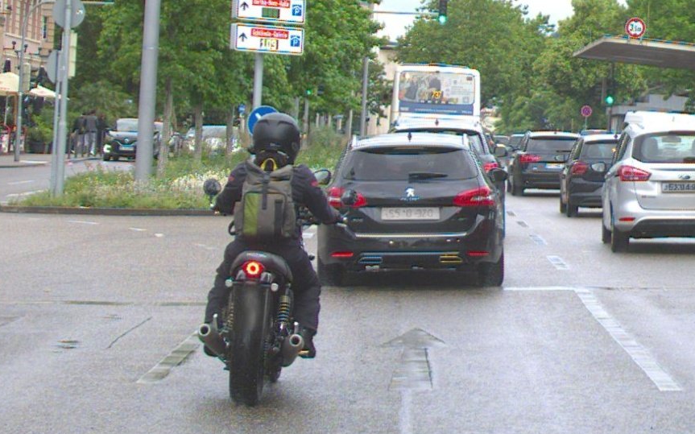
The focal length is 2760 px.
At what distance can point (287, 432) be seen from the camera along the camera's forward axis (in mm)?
13892

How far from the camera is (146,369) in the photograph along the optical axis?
17065 millimetres

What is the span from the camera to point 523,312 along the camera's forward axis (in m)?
22.4

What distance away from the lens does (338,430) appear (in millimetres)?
13781

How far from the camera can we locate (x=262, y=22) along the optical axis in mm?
49855

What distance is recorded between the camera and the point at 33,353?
18.1m

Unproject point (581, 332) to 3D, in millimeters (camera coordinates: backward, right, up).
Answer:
(-20559, 1749, -853)

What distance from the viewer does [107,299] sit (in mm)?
23846

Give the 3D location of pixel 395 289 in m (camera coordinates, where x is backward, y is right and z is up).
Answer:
(-25.59, 0.44, -0.67)

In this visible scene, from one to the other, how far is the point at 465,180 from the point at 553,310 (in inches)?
106

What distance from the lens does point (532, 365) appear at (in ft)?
57.9

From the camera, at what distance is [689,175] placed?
106 feet

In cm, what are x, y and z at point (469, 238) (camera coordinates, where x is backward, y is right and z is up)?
(-2523, 112, -20)

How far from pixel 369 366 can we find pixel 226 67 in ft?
121
